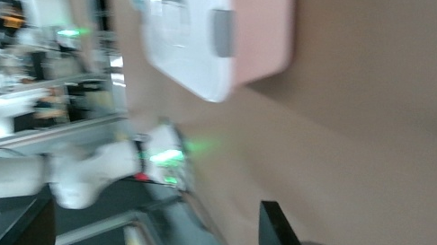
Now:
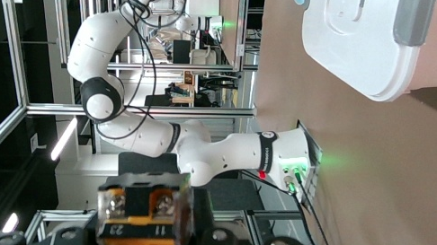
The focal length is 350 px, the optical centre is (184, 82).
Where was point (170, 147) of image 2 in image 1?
[47, 177]
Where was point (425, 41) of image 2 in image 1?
[236, 52]
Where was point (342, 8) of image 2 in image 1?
[172, 25]
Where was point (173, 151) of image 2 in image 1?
[52, 179]
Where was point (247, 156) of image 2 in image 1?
[125, 164]
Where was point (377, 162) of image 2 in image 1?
[231, 142]
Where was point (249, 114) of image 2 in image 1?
[121, 117]
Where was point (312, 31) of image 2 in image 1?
[154, 45]
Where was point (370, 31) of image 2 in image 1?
[197, 45]
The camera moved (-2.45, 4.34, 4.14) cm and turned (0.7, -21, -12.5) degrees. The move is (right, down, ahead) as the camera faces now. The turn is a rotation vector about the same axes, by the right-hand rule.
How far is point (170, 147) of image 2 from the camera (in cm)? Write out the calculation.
Same point in image 1: (47, 177)
Lens distortion: small
Corrected for the turn = (47, 177) rotated by (-0.7, 21, 12.5) degrees = (165, 158)
Shift in y = 158 − 147 = 11 px
Pixels from centre = 158 − 82 = 76 px
Depth = (focal length × move down − pixels from centre × move ahead) ÷ shift = (350 × 4.34 − 76 × 4.14) ÷ 11 = (1519 − 314.64) ÷ 11 = 1204.36 ÷ 11 = 109.5 cm
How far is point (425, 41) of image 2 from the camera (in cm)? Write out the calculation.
Same point in image 1: (236, 52)
Lens distortion: small
Corrected for the turn = (236, 52) rotated by (-0.7, 21, 12.5) degrees = (386, 81)
Shift in y = 81 − 41 = 40 px
Pixels from centre = 81 − 82 = -1 px
Depth = (focal length × move down − pixels from centre × move ahead) ÷ shift = (350 × 4.34 − (-1) × 4.14) ÷ 40 = (1519 − (-4.14)) ÷ 40 = 1523.14 ÷ 40 = 38.1 cm
